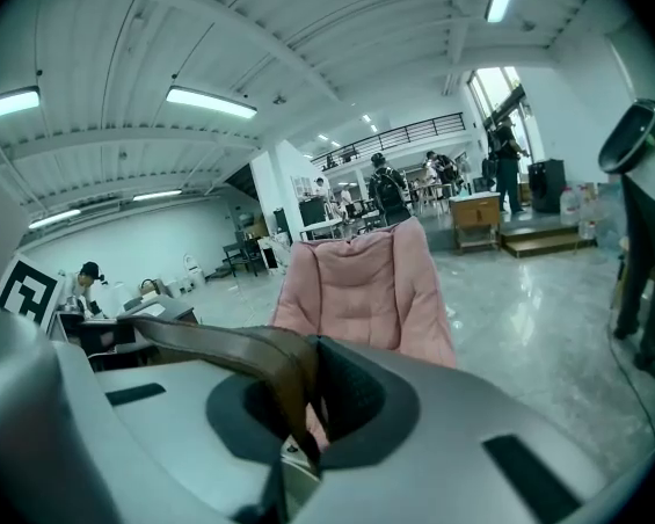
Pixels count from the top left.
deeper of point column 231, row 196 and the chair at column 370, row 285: point column 231, row 196
